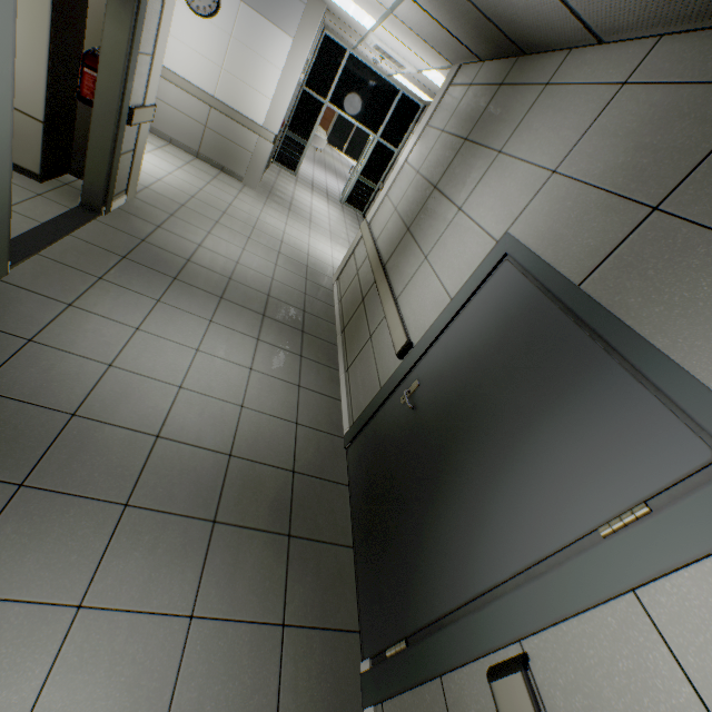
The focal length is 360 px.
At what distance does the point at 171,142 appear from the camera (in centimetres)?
693

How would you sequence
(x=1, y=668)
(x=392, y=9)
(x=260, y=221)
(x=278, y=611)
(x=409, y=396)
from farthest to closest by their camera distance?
(x=260, y=221)
(x=392, y=9)
(x=409, y=396)
(x=278, y=611)
(x=1, y=668)

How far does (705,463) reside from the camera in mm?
1060

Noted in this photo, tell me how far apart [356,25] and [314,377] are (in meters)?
6.14

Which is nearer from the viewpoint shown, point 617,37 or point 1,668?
point 1,668

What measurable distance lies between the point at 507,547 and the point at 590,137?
2.19 m

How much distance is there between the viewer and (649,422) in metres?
1.23

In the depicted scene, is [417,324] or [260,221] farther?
[260,221]

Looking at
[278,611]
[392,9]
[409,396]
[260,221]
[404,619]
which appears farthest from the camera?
[260,221]

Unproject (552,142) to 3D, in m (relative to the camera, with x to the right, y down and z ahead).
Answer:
(1.25, -1.35, 2.26)

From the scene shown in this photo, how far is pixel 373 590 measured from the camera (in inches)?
86.3

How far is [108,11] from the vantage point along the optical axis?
3021 millimetres

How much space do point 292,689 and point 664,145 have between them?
3129 millimetres

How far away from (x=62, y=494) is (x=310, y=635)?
1574 millimetres

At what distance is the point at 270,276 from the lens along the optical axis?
5.02 m

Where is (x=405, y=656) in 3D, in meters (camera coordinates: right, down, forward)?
(0.25, 1.50, 1.77)

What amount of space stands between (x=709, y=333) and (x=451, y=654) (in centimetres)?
162

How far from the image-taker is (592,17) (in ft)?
6.50

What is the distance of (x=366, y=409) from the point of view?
3148mm

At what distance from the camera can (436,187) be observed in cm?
364

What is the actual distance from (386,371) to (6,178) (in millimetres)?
2997

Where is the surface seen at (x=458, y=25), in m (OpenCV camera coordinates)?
(0.94, -3.02, 3.25)

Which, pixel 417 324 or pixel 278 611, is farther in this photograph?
pixel 417 324
